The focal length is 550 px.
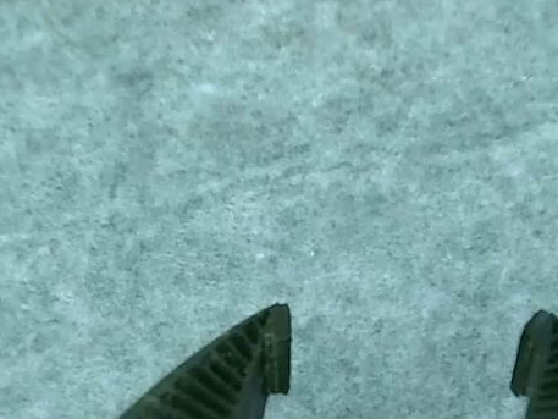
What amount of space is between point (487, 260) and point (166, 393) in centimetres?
9.4

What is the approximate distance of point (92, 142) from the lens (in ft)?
0.51

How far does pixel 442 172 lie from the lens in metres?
0.15

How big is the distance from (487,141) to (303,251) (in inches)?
2.30

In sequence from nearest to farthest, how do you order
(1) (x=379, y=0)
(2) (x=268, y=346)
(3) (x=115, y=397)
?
(2) (x=268, y=346)
(1) (x=379, y=0)
(3) (x=115, y=397)

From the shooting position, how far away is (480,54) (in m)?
0.14

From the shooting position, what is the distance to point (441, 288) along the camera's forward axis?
0.15m

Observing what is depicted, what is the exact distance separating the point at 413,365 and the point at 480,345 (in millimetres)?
20

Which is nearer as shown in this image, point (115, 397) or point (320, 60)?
point (320, 60)

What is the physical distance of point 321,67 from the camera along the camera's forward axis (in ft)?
0.47

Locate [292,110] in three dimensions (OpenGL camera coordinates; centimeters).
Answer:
(0.4, 2.6, -14.8)

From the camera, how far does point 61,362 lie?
171 mm

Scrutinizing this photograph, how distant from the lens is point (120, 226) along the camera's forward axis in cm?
16.1

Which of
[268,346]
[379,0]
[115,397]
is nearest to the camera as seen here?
[268,346]

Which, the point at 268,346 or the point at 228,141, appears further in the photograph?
the point at 228,141

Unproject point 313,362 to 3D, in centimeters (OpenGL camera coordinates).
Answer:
(1.0, -4.5, -16.1)

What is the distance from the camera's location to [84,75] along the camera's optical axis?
6.04 inches

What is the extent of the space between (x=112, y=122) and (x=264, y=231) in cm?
5.0

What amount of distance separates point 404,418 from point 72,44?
14.0 centimetres

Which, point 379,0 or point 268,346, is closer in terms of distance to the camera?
point 268,346

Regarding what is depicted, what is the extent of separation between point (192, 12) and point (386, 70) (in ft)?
0.17

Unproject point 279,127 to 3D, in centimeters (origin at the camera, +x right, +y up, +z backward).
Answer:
(0.0, 2.2, -14.9)

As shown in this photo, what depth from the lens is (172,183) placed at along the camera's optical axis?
0.512ft
